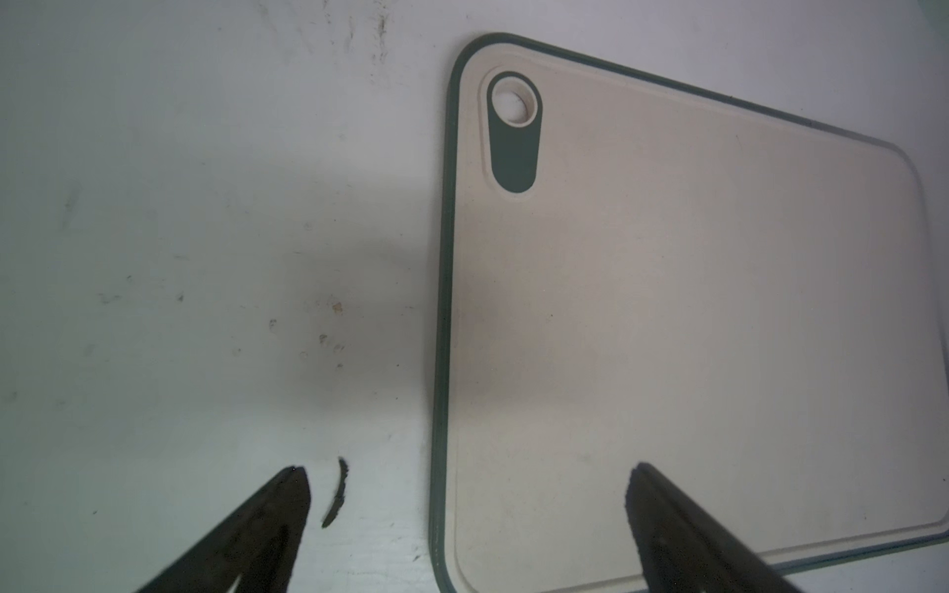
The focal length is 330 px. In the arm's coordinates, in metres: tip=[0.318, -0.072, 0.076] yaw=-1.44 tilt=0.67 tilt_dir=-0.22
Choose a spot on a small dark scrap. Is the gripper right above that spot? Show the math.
Small dark scrap: pixel (344, 468)
Spot straight below the gripper: (435, 428)
Gap right in the image ≈ -0.040 m
Gap up in the image ≈ -0.014 m
Image right, in the arm's axes = (cos(yaw), sin(yaw)) = (cos(-1.44), sin(-1.44)) = (0.130, -0.991)
Image up, in the arm's axes = (-sin(yaw), cos(yaw)) = (0.991, 0.130)
Move = gap right × image right + gap up × image up = -0.040 × (0.130, -0.991) + (-0.014) × (0.991, 0.130) = (-0.019, 0.038) m
New position = tip + move = (0.318, -0.072) + (-0.019, 0.038) = (0.299, -0.034) m
Distance to move = √((-0.019)² + 0.038²) = 0.042 m
Lined up (within 0.02 m)? 0.042 ≥ 0.02, so no
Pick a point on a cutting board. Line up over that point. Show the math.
Cutting board: pixel (690, 310)
Spot straight below the gripper: (435, 428)
Gap right in the image ≈ 0.153 m
Gap up in the image ≈ 0.054 m
Image right, in the arm's axes = (cos(yaw), sin(yaw)) = (cos(-1.44), sin(-1.44)) = (0.130, -0.991)
Image up, in the arm's axes = (-sin(yaw), cos(yaw)) = (0.991, 0.130)
Move = gap right × image right + gap up × image up = 0.153 × (0.130, -0.991) + 0.054 × (0.991, 0.130) = (0.073, -0.145) m
New position = tip + move = (0.318, -0.072) + (0.073, -0.145) = (0.391, -0.217) m
Distance to move = √(0.073² + (-0.145)²) = 0.162 m
Lined up already (within 0.02 m)? 0.162 ≥ 0.02, so no
